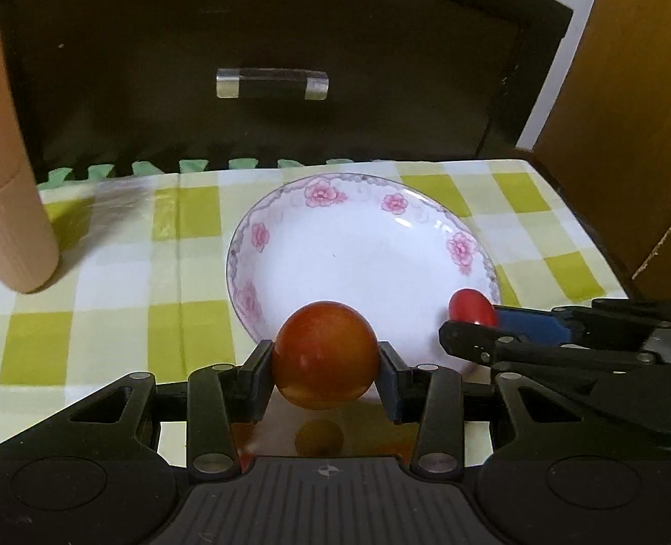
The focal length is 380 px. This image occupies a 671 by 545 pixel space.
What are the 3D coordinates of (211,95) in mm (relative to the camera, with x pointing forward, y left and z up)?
(278, 102, 145)

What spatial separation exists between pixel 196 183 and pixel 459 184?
24.7cm

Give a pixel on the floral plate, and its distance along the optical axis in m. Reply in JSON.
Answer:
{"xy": [430, 203], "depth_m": 0.288}

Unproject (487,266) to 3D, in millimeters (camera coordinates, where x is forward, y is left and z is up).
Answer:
(259, -109, 4)

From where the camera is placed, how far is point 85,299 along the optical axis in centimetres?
21.9

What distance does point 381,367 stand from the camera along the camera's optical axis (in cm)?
13.4

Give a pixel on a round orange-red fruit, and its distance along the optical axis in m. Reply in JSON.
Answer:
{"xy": [327, 354], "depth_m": 0.128}

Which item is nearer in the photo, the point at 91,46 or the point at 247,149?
the point at 91,46

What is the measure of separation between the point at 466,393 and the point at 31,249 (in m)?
0.254

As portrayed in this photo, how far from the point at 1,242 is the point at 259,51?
232 mm

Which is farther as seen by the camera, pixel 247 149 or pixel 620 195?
pixel 620 195

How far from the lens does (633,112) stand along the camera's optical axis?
55.4cm

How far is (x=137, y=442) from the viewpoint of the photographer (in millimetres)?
62

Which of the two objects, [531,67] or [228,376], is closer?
[228,376]

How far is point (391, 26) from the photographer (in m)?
0.259

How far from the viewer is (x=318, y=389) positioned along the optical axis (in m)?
0.128

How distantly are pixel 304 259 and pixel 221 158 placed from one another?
139 mm

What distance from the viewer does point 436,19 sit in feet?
0.846

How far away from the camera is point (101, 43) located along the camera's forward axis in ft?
0.704
